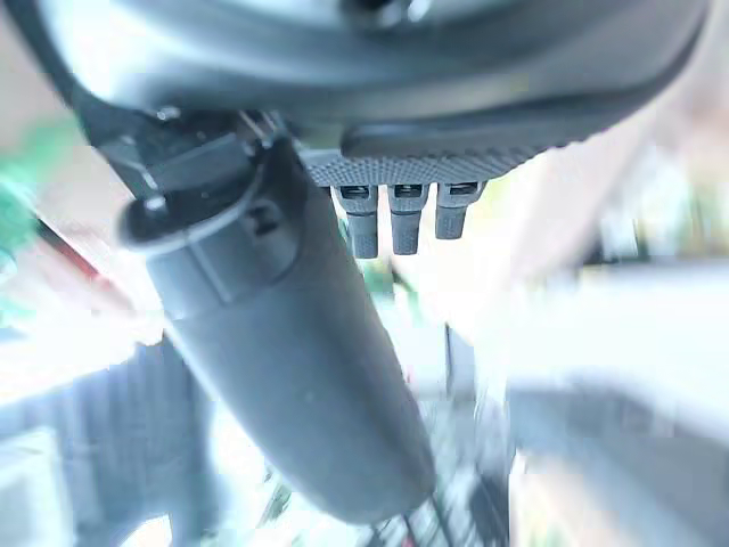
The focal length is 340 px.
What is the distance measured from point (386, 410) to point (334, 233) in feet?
0.134

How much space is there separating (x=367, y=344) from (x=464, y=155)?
1.63 inches

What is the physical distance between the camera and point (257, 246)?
0.168ft

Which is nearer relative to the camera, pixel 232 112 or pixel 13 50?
pixel 232 112

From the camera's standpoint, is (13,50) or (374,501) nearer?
(374,501)

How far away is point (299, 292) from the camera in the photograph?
0.057 metres

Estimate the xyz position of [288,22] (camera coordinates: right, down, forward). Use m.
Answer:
(-0.008, -0.030, 0.039)

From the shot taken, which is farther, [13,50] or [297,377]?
[13,50]

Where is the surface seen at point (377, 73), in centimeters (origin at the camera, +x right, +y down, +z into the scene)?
(0.2, -2.6, 4.2)

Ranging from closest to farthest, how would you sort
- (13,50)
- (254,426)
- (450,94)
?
(450,94), (254,426), (13,50)

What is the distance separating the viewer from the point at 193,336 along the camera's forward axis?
57 mm

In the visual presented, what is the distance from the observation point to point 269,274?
0.174 ft

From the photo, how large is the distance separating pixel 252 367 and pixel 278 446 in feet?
0.067

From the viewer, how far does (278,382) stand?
0.062 m

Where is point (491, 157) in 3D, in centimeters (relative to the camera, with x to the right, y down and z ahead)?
(2.6, -2.5, 6.7)

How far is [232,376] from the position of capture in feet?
0.200

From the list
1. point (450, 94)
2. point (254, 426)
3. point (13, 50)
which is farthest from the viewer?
point (13, 50)

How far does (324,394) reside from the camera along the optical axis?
6.5 cm

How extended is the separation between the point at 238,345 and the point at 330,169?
42 millimetres

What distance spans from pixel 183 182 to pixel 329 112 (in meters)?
0.023

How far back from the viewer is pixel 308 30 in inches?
1.49

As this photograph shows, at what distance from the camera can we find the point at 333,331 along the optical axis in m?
0.062
